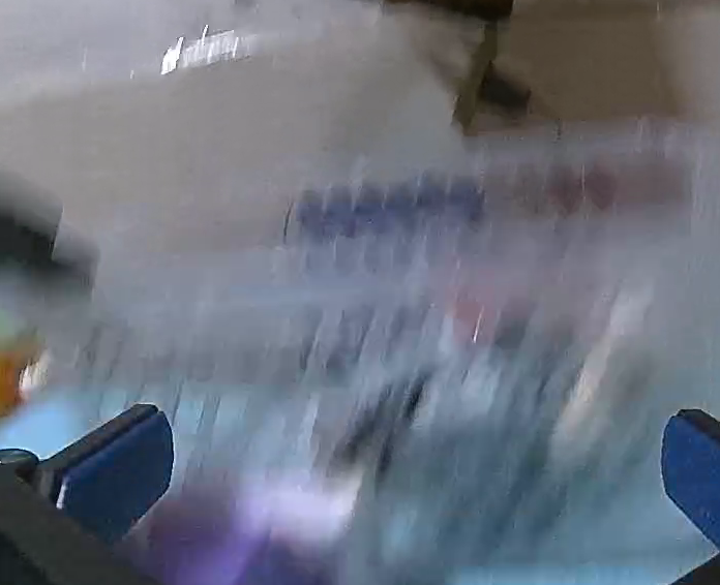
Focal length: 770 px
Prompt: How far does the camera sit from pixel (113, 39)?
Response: Depth: 43.2 inches.

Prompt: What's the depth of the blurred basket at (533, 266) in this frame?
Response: Approximately 8.0 inches.

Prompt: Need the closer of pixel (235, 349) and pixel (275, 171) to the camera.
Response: Pixel (235, 349) is nearer the lens.

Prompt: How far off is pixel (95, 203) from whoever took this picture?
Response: It's roughly 45.9 inches from the lens.

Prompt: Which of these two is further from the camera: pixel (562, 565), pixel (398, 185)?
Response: Pixel (398, 185), it's more distant.

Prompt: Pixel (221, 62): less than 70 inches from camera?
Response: Yes.

